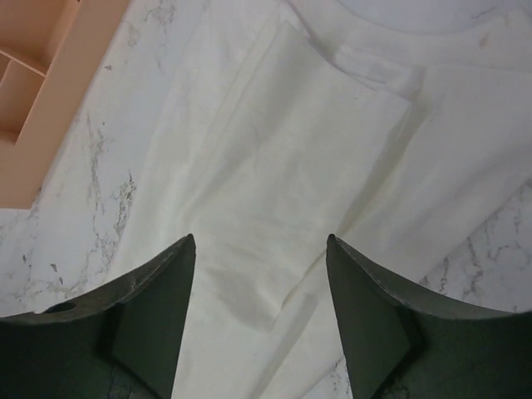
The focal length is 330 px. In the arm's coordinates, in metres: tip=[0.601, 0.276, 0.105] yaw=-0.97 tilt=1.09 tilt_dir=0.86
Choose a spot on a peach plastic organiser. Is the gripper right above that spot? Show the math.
Peach plastic organiser: pixel (41, 91)
Spot straight below the gripper: (315, 247)
Offset right in the image: about -0.271 m
Offset up in the image: about 0.160 m
Image right, in the arm's axes = (cos(yaw), sin(yaw)) = (cos(-0.97), sin(-0.97)) = (0.565, -0.825)
Image up, in the arm's axes = (-sin(yaw), cos(yaw)) = (0.825, 0.565)
Move = offset right * image right + offset up * image up = -0.271 * (0.565, -0.825) + 0.160 * (0.825, 0.565) = (-0.021, 0.314) m
Goal = tip + move = (0.601, 0.276) + (-0.021, 0.314) = (0.580, 0.590) m
Distance to move = sqrt((-0.021)^2 + 0.314^2) = 0.315 m
Lined up (within 0.02 m)? 0.315 >= 0.02, so no
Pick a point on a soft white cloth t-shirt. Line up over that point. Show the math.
Soft white cloth t-shirt: pixel (274, 158)
Spot straight below the gripper: (315, 247)
Offset right in the image: about -0.028 m
Offset up in the image: about 0.065 m
Image right, in the arm's axes = (cos(yaw), sin(yaw)) = (cos(-0.97), sin(-0.97)) = (0.565, -0.825)
Image up, in the arm's axes = (-sin(yaw), cos(yaw)) = (0.825, 0.565)
Move = offset right * image right + offset up * image up = -0.028 * (0.565, -0.825) + 0.065 * (0.825, 0.565) = (0.038, 0.060) m
Goal = tip + move = (0.601, 0.276) + (0.038, 0.060) = (0.639, 0.336) m
Distance to move = sqrt(0.038^2 + 0.060^2) = 0.071 m
Lined up already (within 0.02 m)? 0.071 >= 0.02, so no
